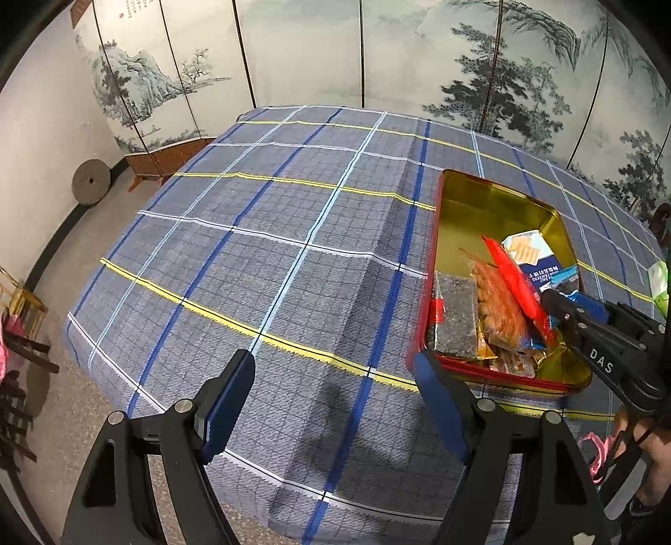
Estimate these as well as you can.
**Question:** How far back from the lens is the spot at pixel x=290, y=150?
**Answer:** I'd estimate 400 mm.

**Question:** Give me the depth of the spot at pixel x=472, y=325.
**Answer:** The spot at pixel x=472, y=325 sits about 160 mm away.

**Question:** Depth reading at the spot at pixel x=399, y=228?
**Answer:** Somewhere near 283 mm.

**Question:** From this vantage point, how far off is the spot at pixel x=471, y=214?
**Answer:** Maybe 293 mm.

**Question:** How far away does the spot at pixel x=202, y=215 sit from the point where this was shot?
**Answer:** It's about 318 mm away.

